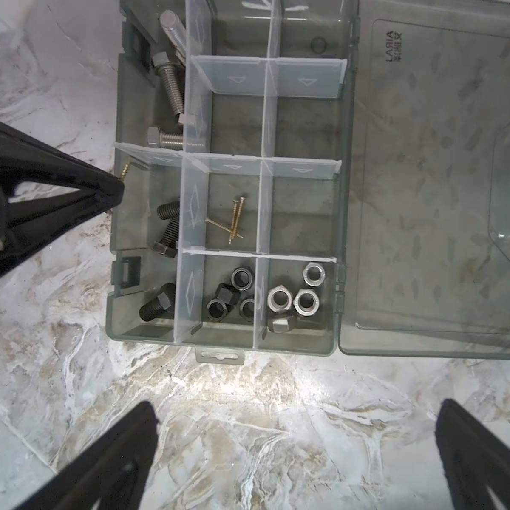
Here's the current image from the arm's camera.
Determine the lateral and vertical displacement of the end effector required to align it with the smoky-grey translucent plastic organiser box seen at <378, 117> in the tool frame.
right by 0.082 meters; up by 0.072 meters

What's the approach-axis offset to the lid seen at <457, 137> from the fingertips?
0.232 meters

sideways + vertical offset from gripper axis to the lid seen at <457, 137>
right by 0.158 meters; up by 0.057 meters

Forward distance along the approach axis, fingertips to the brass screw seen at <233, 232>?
0.202 meters

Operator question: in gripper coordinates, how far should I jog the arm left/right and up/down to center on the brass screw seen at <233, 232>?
left by 0.060 meters; down by 0.023 meters

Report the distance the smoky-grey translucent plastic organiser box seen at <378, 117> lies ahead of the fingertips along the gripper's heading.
0.243 meters

